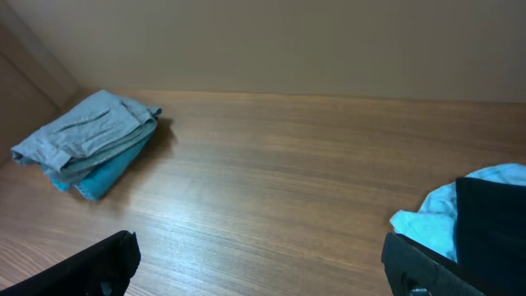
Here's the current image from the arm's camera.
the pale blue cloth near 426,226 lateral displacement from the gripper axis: Right 9.6 inches
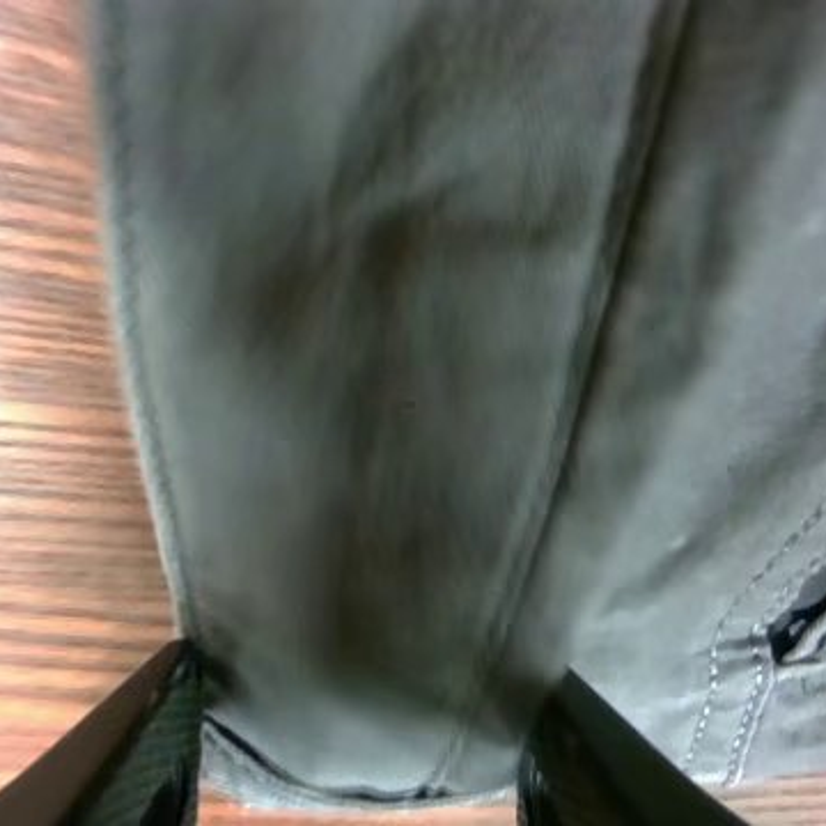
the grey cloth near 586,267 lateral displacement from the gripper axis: Right 1.0 inches
